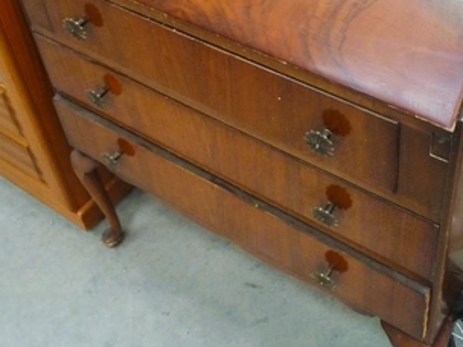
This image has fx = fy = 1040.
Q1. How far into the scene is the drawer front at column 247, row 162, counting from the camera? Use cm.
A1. Roughly 147 centimeters from the viewpoint.

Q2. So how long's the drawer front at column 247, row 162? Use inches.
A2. About 25 inches.

